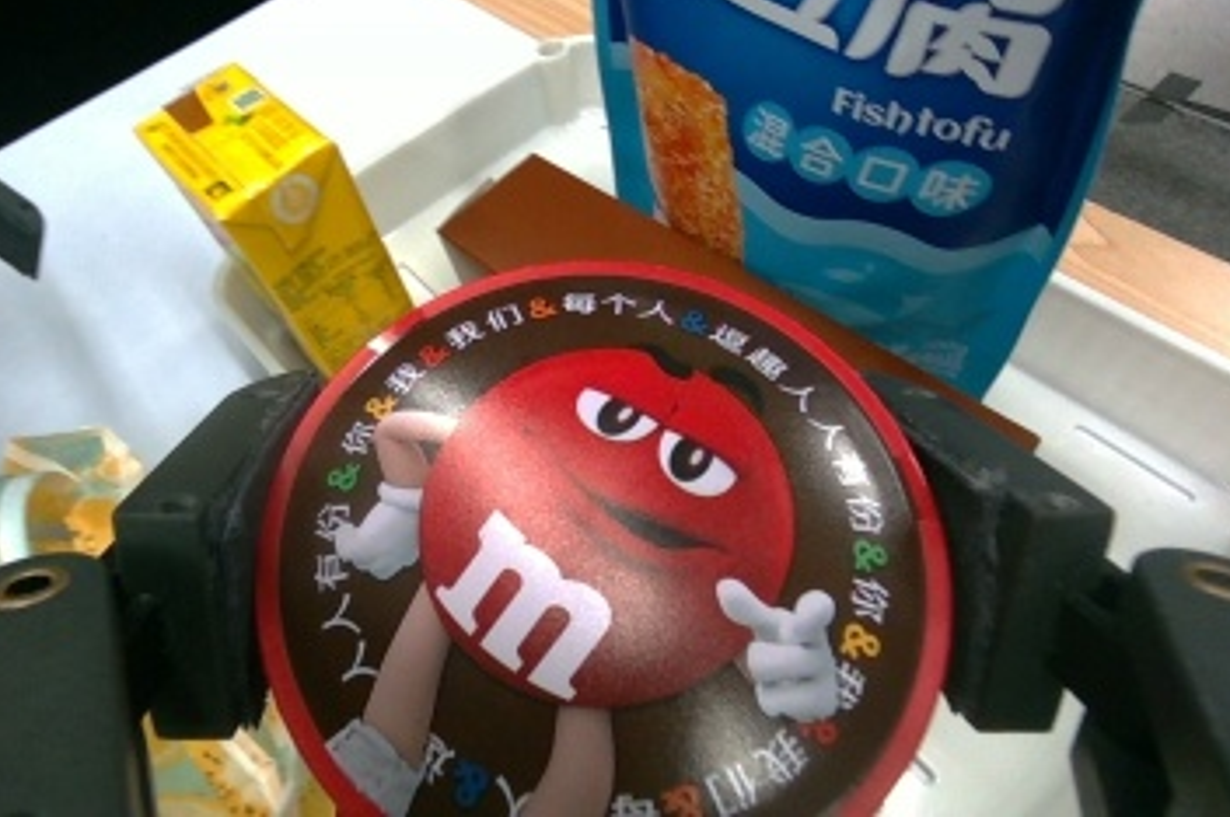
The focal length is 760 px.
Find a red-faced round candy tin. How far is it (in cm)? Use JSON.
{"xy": [599, 539], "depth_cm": 7.4}
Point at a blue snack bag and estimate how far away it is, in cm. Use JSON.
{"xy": [913, 137], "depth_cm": 16.8}
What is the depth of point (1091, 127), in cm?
14.8
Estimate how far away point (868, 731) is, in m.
0.067
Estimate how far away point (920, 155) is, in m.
0.170
